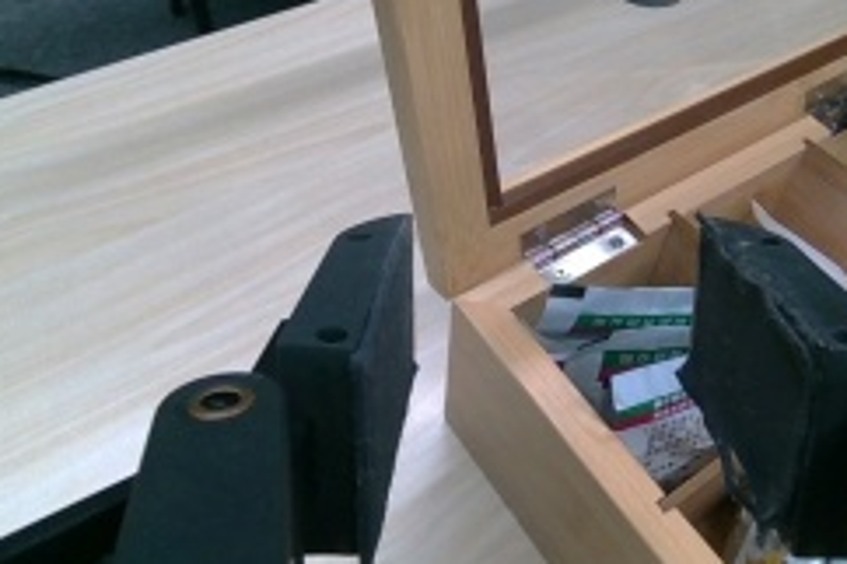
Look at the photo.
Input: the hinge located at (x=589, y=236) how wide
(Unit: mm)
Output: 19
